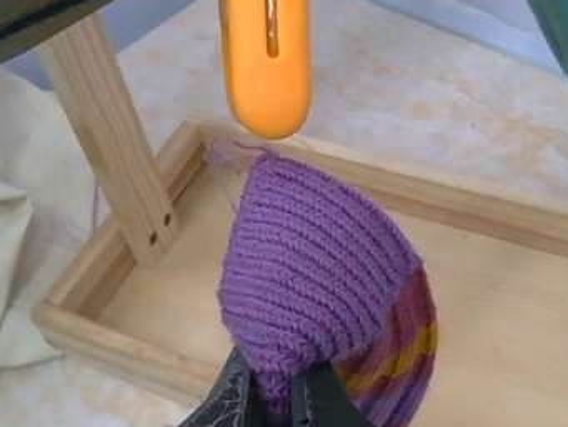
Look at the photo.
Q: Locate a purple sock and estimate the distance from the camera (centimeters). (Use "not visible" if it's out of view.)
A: (320, 279), 13.2 cm
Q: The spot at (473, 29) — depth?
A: 76.0 cm
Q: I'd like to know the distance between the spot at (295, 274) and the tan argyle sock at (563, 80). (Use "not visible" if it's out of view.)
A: not visible
